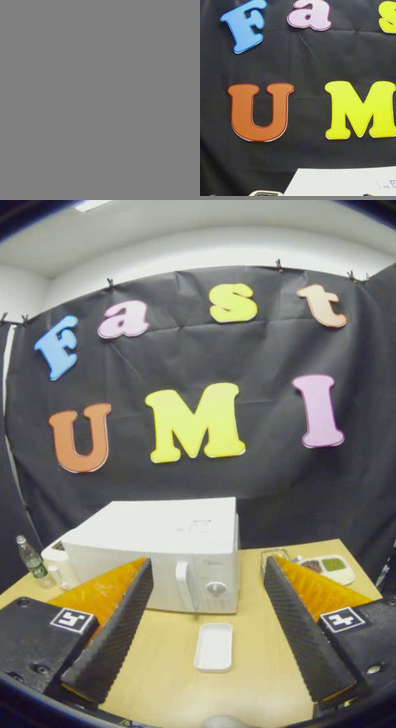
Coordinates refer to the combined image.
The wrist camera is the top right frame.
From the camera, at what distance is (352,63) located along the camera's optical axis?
859 mm

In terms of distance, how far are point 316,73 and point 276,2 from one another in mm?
494

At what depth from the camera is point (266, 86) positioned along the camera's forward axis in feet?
2.897

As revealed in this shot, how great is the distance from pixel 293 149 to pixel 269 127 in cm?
15.4

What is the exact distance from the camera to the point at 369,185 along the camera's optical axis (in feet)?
1.475

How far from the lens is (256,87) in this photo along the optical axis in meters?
0.879

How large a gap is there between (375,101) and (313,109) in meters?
0.290

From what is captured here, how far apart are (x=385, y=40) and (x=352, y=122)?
1.585 feet

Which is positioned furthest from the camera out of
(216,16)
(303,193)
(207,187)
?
(216,16)

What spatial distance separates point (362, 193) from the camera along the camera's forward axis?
410mm

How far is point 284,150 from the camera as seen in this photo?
0.843 m

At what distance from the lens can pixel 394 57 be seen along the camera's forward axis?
84.3cm

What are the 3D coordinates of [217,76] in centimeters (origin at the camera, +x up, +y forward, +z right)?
(12.0, 89.3, -38.9)

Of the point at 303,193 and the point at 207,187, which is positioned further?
the point at 207,187

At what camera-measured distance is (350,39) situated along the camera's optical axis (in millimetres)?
868

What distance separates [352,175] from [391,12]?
922 millimetres

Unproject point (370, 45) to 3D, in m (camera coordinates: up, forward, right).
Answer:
(0.289, 0.857, 0.335)

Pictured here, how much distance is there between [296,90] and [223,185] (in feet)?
2.081

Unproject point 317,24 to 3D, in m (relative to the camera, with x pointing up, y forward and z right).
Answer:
(0.408, 0.895, 0.089)

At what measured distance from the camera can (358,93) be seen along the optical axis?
850 millimetres

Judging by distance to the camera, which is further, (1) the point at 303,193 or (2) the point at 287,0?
(2) the point at 287,0

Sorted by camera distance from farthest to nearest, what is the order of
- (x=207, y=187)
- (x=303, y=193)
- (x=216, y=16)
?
(x=216, y=16), (x=207, y=187), (x=303, y=193)
